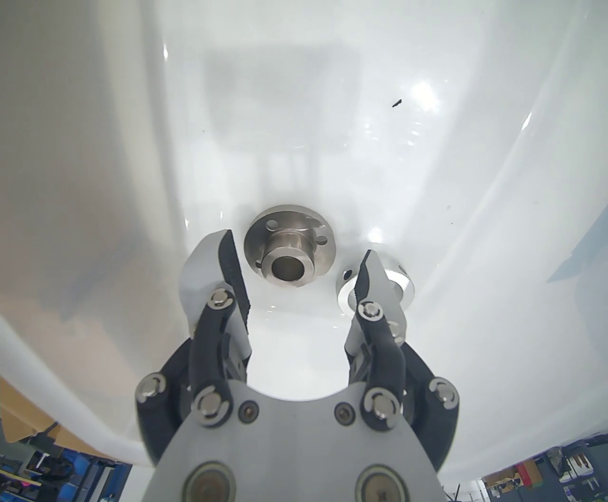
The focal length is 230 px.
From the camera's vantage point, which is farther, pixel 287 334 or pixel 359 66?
pixel 287 334

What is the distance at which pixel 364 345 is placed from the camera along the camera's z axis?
0.082 meters

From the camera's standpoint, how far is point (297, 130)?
0.349 ft

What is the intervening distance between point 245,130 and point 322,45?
4.7 cm

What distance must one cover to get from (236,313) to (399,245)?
0.108 meters

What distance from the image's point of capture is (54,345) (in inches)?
2.75

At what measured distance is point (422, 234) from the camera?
0.137 metres

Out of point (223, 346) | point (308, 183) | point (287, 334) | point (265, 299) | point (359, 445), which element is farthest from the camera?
point (287, 334)

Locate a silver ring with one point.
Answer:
(395,279)

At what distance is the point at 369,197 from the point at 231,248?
7.9cm

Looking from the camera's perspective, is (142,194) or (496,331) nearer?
(142,194)

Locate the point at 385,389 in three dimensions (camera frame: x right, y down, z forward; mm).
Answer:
(26, 39, 64)

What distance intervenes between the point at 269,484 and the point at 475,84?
0.519 feet

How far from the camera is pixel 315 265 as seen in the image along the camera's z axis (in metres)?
0.139

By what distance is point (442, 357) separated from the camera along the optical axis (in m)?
0.217

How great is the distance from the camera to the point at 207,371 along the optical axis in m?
0.067

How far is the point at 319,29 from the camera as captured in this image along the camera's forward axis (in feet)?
0.278

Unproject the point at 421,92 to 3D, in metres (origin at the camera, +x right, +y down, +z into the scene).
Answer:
(0.055, -0.072, 0.096)

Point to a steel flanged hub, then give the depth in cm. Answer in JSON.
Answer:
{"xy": [289, 252], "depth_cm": 11.8}
